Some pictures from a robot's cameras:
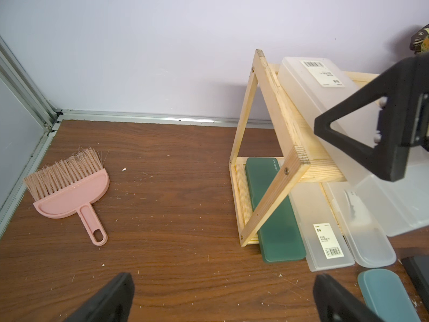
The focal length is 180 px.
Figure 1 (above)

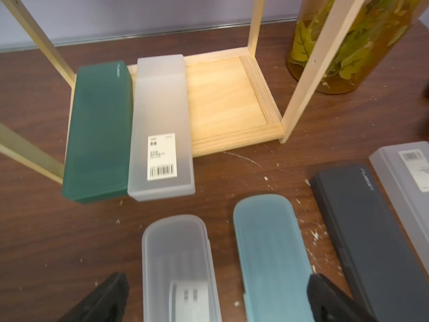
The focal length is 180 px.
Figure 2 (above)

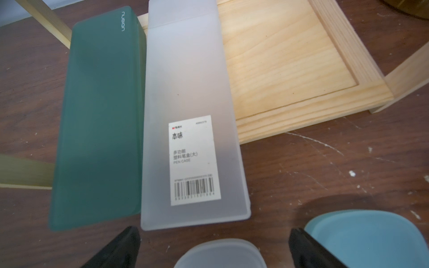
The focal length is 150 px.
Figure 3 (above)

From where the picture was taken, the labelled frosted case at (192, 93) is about 12.9 cm away.
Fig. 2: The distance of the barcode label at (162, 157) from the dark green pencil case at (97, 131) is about 9.1 cm.
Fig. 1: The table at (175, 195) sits 37.4 cm from the camera.
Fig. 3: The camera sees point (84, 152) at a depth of 12.3 cm.
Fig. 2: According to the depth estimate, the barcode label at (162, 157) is 21.0 cm from the camera.
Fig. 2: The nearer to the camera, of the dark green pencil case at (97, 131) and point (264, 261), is point (264, 261).
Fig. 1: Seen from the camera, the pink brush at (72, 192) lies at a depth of 35.1 cm.
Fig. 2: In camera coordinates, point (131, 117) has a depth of 24.3 cm.
